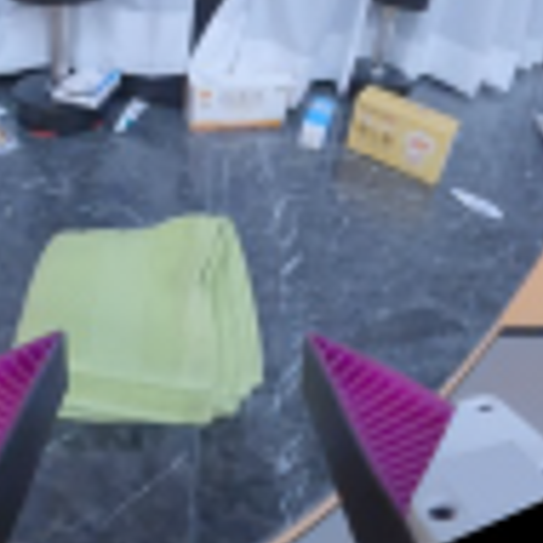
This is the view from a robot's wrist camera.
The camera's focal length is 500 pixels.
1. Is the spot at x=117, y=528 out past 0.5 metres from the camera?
No.
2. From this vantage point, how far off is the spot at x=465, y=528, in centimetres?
7.4 centimetres.
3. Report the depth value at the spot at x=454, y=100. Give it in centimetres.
109.2 centimetres.
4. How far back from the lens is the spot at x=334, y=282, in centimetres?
58.9 centimetres.
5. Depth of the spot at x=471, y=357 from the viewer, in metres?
0.539 metres.
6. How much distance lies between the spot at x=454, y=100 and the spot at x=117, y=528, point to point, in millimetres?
1106 millimetres.
